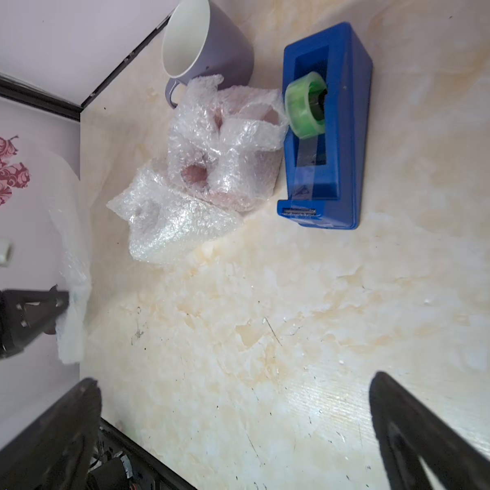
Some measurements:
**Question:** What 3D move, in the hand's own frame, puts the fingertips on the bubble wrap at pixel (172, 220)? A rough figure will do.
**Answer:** The gripper should go 8 cm left, 4 cm down and 23 cm forward.

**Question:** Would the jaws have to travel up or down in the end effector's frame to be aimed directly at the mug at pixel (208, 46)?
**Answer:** For pointing at the mug at pixel (208, 46), the required vertical shift in gripper coordinates is up.

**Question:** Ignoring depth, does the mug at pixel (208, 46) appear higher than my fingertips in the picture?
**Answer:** Yep.

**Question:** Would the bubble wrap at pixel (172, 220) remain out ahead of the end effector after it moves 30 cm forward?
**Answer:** Nope

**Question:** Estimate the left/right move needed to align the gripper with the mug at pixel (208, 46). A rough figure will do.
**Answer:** About 3 cm left, I think.

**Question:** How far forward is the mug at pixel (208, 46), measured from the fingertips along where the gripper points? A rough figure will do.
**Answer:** About 28 cm, forward only.

